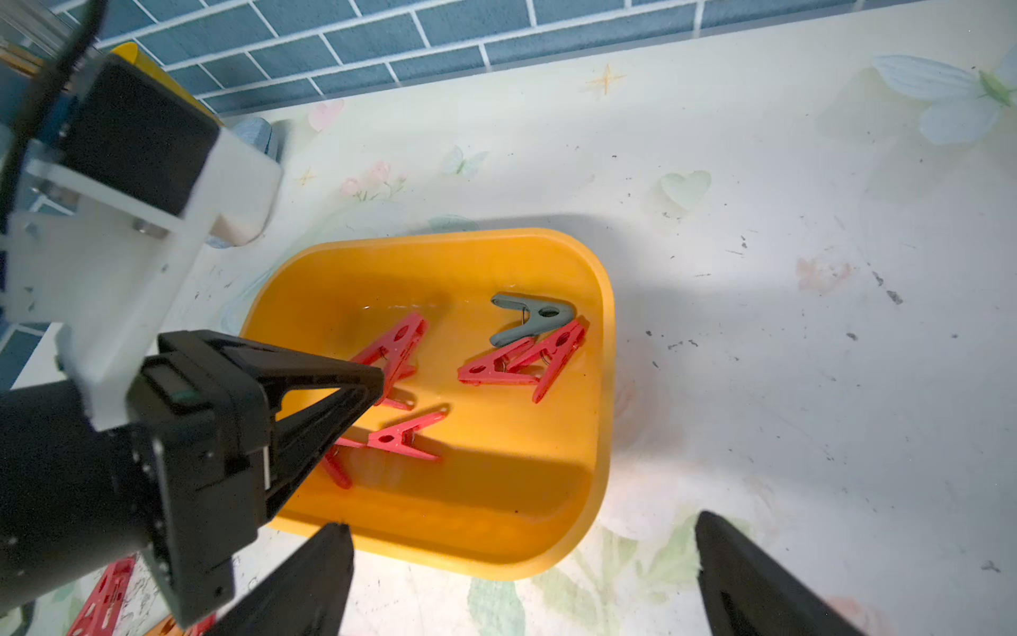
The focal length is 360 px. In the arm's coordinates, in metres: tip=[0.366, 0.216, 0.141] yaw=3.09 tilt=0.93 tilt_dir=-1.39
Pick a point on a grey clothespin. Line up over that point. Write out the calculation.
Grey clothespin: at (552, 314)
Spot straight below the gripper: (559, 523)
Error right in the picture ≈ -0.008 m
Error up in the picture ≈ 0.120 m
Picture right, in the arm's axes = (cos(yaw), sin(yaw)) = (cos(3.09), sin(3.09)) = (-0.999, 0.052)
Picture up, in the arm's axes = (-sin(yaw), cos(yaw)) = (-0.052, -0.999)
Move = error right · picture right + error up · picture up = -0.008 · (-0.999, 0.052) + 0.120 · (-0.052, -0.999) = (0.002, -0.120) m
New position = tip + move = (0.366, 0.216) + (0.002, -0.120) = (0.368, 0.096) m
Length of the move = √(0.002² + (-0.120)²) = 0.120 m
Lined up before the move (within 0.02 m)? 0.120 ≥ 0.02, so no
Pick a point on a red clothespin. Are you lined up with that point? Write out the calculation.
Red clothespin: at (100, 612)
Spot straight below the gripper: (559, 523)
Error right in the picture ≈ -0.360 m
Error up in the picture ≈ -0.065 m
Picture right, in the arm's axes = (cos(yaw), sin(yaw)) = (cos(3.09), sin(3.09)) = (-0.999, 0.052)
Picture up, in the arm's axes = (-sin(yaw), cos(yaw)) = (-0.052, -0.999)
Move = error right · picture right + error up · picture up = -0.360 · (-0.999, 0.052) + (-0.065) · (-0.052, -0.999) = (0.363, 0.046) m
New position = tip + move = (0.366, 0.216) + (0.363, 0.046) = (0.729, 0.262) m
Length of the move = √(0.363² + 0.046²) = 0.366 m
Lined up (within 0.02 m)? 0.366 ≥ 0.02, so no
